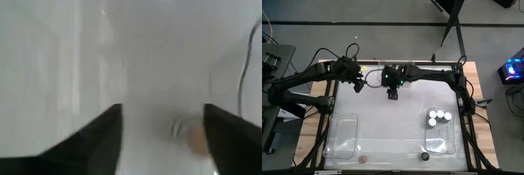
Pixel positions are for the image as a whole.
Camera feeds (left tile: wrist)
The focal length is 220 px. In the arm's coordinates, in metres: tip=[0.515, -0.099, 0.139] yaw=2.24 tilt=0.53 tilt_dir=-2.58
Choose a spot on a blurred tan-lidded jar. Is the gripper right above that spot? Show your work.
Blurred tan-lidded jar: pixel (196, 139)
Going straight down, the gripper lands at: (147, 112)
Error right in the image ≈ 0.042 m
Error up in the image ≈ -0.024 m
Image right, in the arm's axes = (cos(yaw), sin(yaw)) = (cos(2.24), sin(2.24)) = (-0.620, 0.784)
Image up, in the arm's axes = (-sin(yaw), cos(yaw)) = (-0.784, -0.620)
Move = error right × image right + error up × image up = 0.042 × (-0.620, 0.784) + (-0.024) × (-0.784, -0.620) = (-0.007, 0.048) m
Target = tip + move = (0.515, -0.099) + (-0.007, 0.048) = (0.508, -0.051) m
Distance to move = √((-0.007)² + 0.048²) = 0.049 m
Lined up (within 0.02 m)? 0.049 ≥ 0.02, so no
